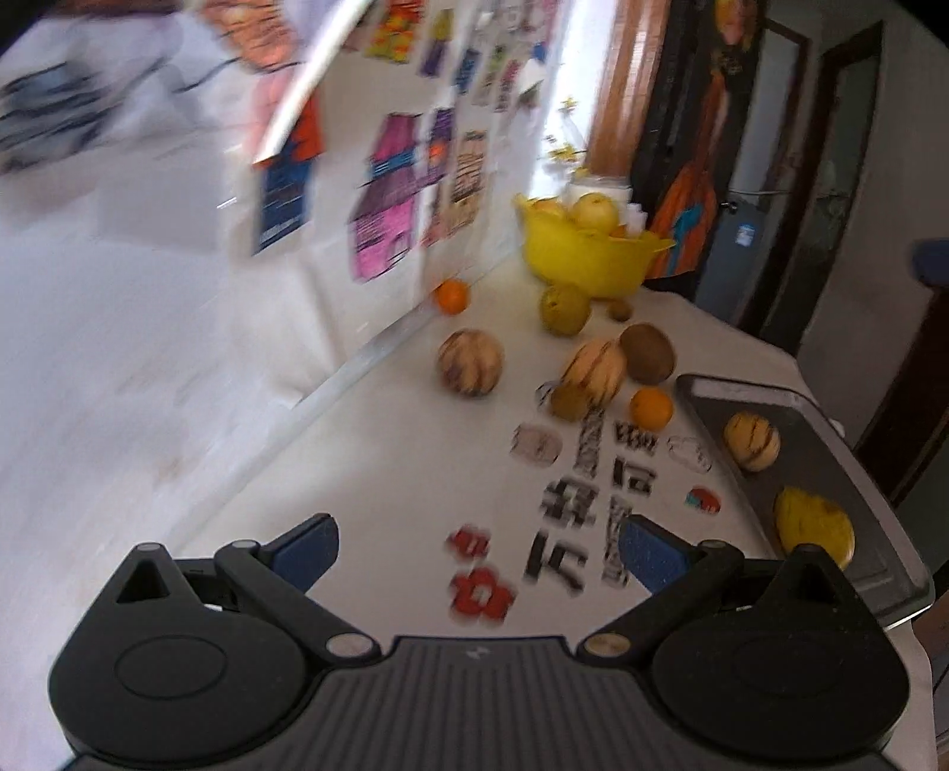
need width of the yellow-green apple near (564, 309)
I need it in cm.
5.1 cm
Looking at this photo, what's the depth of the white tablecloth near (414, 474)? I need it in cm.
24.6 cm
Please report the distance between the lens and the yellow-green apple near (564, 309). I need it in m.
0.410 m
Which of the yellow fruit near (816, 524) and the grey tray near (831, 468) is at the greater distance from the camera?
the grey tray
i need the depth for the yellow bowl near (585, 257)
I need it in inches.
19.1 in
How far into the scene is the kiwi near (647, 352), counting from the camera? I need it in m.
0.375 m
